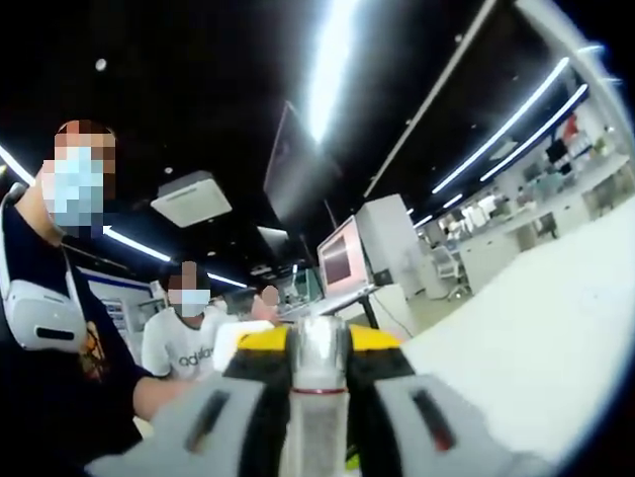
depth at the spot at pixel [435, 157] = 12.0 feet.
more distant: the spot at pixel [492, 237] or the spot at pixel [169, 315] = The spot at pixel [492, 237].
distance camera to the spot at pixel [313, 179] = 2.3 feet.
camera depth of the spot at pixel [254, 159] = 8.1 feet.
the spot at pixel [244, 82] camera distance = 4.7 feet.
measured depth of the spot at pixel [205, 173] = 7.3 feet.
